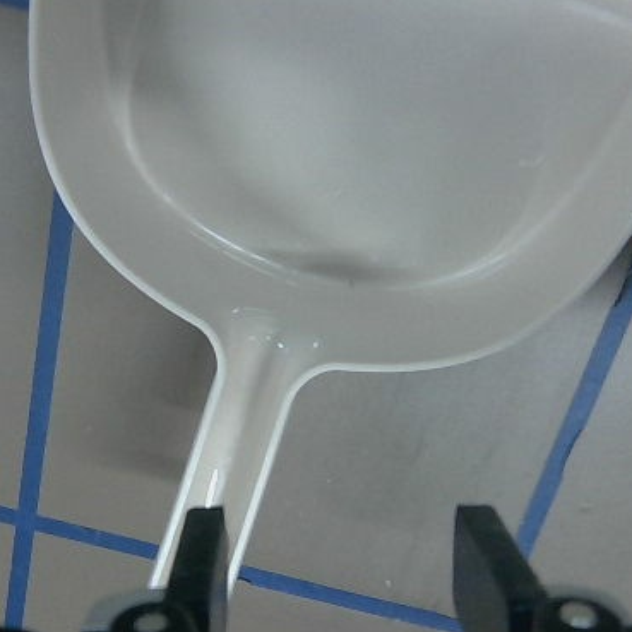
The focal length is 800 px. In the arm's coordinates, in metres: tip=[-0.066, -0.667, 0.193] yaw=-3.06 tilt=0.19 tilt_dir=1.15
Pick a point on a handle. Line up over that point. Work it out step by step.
Handle: pixel (266, 365)
Going straight down, the gripper lands at: (363, 278)
Error right in the picture ≈ -0.033 m
Error up in the picture ≈ -0.017 m
Picture right, in the arm's axes = (cos(yaw), sin(yaw)) = (cos(-3.06), sin(-3.06)) = (-0.997, -0.082)
Picture up, in the arm's axes = (-sin(yaw), cos(yaw)) = (0.082, -0.997)
Move = error right · picture right + error up · picture up = -0.033 · (-0.997, -0.082) + (-0.017) · (0.082, -0.997) = (0.032, 0.020) m
Target = tip + move = (-0.066, -0.667) + (0.032, 0.020) = (-0.034, -0.647) m
Length of the move = √(0.032² + 0.020²) = 0.038 m
Lined up before moving (within 0.02 m)? 0.038 ≥ 0.02, so no
